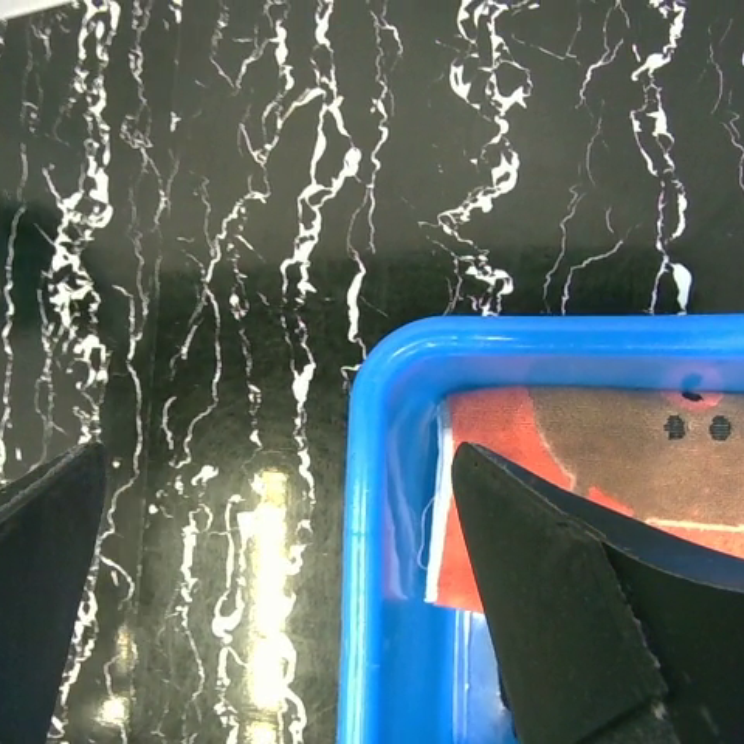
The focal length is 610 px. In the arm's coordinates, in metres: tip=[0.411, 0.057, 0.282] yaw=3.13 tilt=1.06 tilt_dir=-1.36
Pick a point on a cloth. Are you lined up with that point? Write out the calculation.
Cloth: pixel (679, 461)
Where the gripper would land if lowered vertically: (396, 462)
Error right in the image ≈ 0.131 m
Error up in the image ≈ 0.000 m
Image right, in the arm's axes = (cos(yaw), sin(yaw)) = (cos(3.13), sin(3.13)) = (-1.000, 0.012)
Image up, in the arm's axes = (-sin(yaw), cos(yaw)) = (-0.012, -1.000)
Move = error right × image right + error up × image up = 0.131 × (-1.000, 0.012) + 0.000 × (-0.012, -1.000) = (-0.131, 0.002) m
New position = tip + move = (0.411, 0.057) + (-0.131, 0.002) = (0.280, 0.059) m
Length of the move = √((-0.131)² + 0.002²) = 0.131 m
Lined up (within 0.02 m)? 0.131 ≥ 0.02, so no
